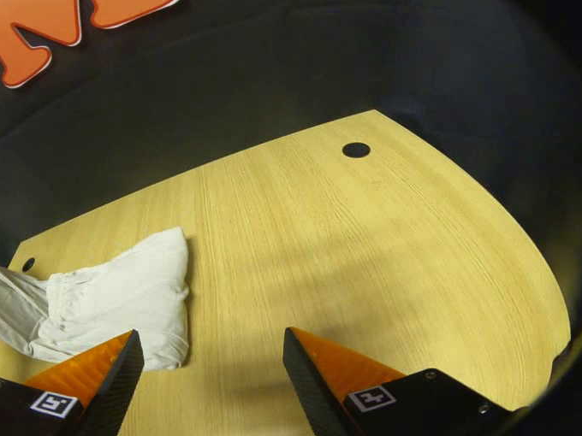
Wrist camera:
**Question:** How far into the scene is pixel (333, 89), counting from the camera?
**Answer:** 49.9 cm.

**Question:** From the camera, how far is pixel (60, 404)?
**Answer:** 4.4 cm.

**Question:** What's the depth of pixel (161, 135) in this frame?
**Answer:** 44.9 cm.

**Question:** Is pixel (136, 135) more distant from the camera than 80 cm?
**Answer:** No.

